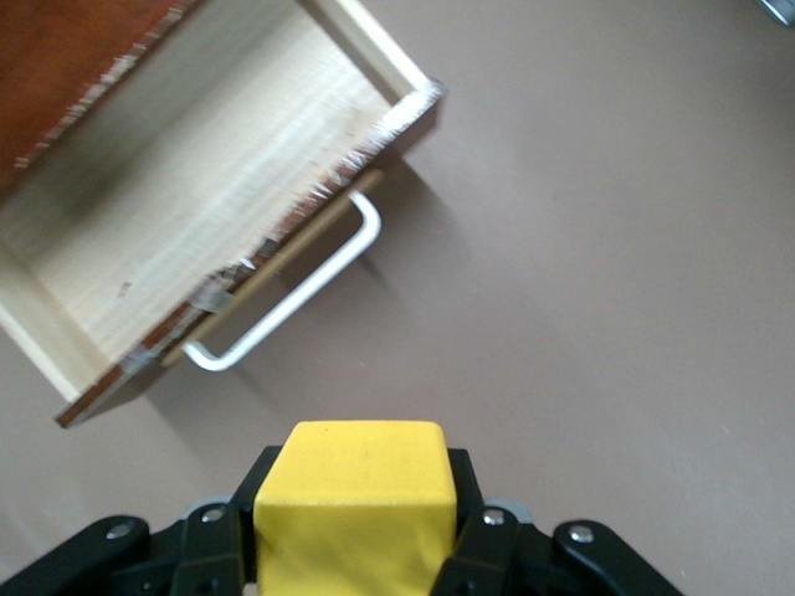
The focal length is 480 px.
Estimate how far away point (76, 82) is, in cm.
27.9
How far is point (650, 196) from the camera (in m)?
0.459
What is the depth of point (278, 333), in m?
0.486
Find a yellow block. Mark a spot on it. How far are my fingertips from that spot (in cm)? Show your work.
Where the fingertips would meet: at (368, 474), depth ≈ 16.4 cm
Yellow block: at (354, 505), depth ≈ 11.7 cm
Forward = object depth − fingertip depth = 11.7 − 16.4 = -4.7 cm
Right of the fingertips ≈ 0.0 cm
Down from the fingertips ≈ -0.9 cm
Distance = √(forward² + right² + down²) = √((-4.7)² + 0.0² + (-0.9)²) = 4.8 cm
